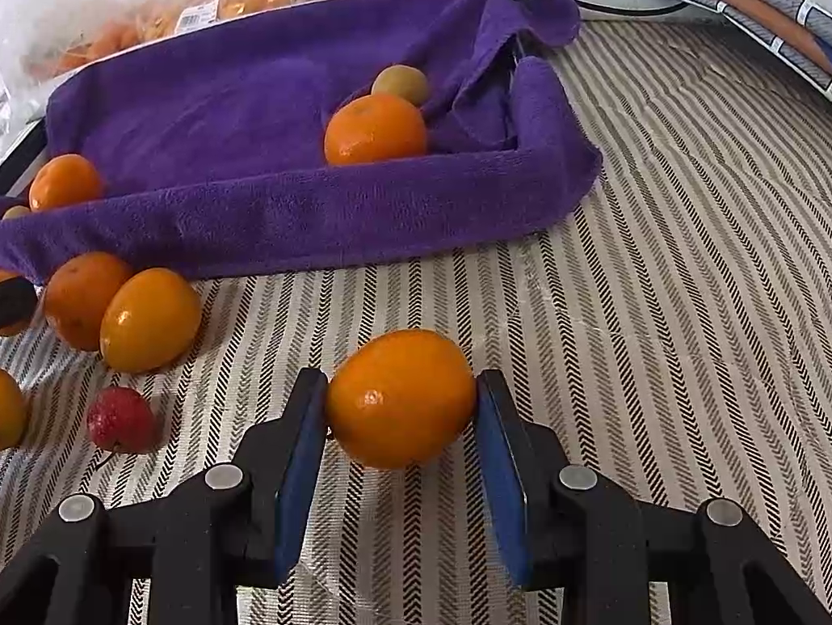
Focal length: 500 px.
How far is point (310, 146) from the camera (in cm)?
23.2
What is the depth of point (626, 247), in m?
0.166
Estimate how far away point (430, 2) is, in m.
0.291
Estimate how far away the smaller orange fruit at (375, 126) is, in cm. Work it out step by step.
True size ≈ 3.9 cm
Endpoints: (325, 133), (423, 121)
Size in pixels = √((423 − 325)² + (133 − 121)²) = 99 px
Distance from the camera = focal length × true size ÷ size in pixels = 500 × 3.9 ÷ 99 = 19.7 cm
